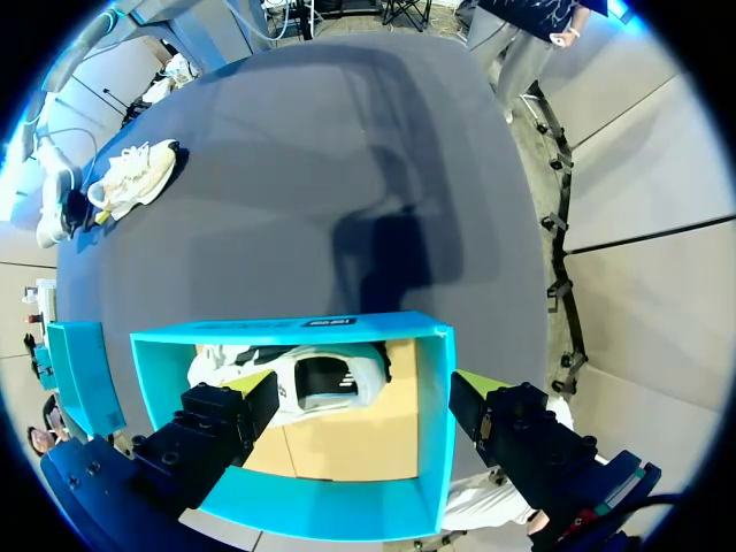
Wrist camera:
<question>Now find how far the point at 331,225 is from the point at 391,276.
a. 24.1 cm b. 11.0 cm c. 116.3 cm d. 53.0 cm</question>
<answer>b. 11.0 cm</answer>
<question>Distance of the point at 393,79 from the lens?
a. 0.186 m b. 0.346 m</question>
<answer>b. 0.346 m</answer>
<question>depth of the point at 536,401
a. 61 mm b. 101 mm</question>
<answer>a. 61 mm</answer>
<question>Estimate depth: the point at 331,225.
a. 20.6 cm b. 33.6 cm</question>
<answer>b. 33.6 cm</answer>
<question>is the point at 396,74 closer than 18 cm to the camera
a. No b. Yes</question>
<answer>a. No</answer>
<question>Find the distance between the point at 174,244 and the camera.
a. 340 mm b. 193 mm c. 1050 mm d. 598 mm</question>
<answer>a. 340 mm</answer>
